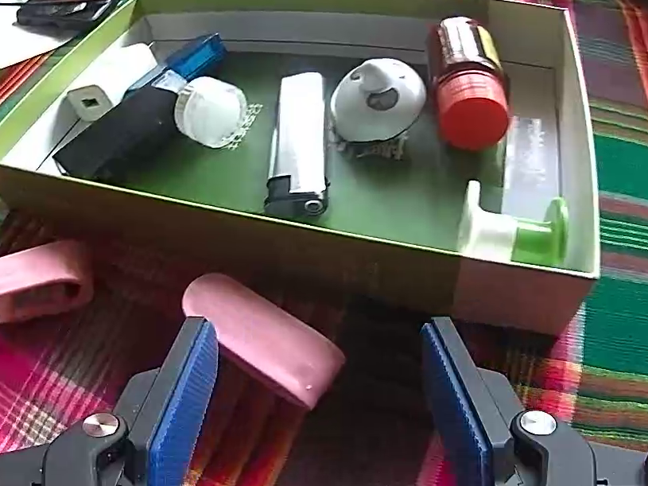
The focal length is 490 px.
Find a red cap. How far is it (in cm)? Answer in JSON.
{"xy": [473, 111], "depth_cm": 17.0}
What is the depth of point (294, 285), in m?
0.157
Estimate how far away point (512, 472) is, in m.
0.067
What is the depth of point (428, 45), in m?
0.203
